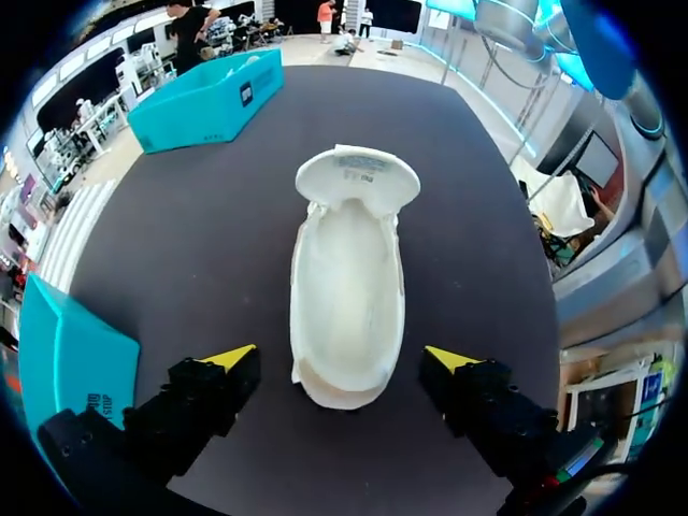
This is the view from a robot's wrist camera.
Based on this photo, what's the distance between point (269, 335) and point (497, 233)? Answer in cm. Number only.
37.3
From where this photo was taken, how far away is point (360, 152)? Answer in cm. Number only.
11.7
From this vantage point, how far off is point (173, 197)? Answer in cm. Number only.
31.2
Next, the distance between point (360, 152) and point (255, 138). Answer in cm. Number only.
38.2
